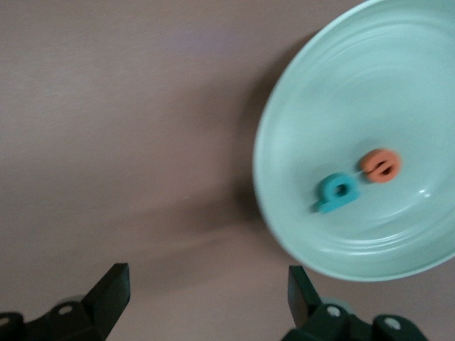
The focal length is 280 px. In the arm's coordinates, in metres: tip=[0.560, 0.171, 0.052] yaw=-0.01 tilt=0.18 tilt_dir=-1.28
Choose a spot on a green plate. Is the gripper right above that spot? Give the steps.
Green plate: pixel (398, 85)
Where the gripper would land: (210, 228)
Error right in the image ≈ 0.131 m
Error up in the image ≈ 0.105 m
Image right, in the arm's axes = (cos(yaw), sin(yaw)) = (cos(-0.01), sin(-0.01)) = (1.000, -0.010)
Image up, in the arm's axes = (-sin(yaw), cos(yaw)) = (0.010, 1.000)
Move = error right × image right + error up × image up = 0.131 × (1.000, -0.010) + 0.105 × (0.010, 1.000) = (0.132, 0.104) m
Goal = tip + move = (0.560, 0.171) + (0.132, 0.104) = (0.692, 0.275) m
Length of the move = √(0.132² + 0.104²) = 0.168 m
Lined up (within 0.02 m)? 0.168 ≥ 0.02, so no
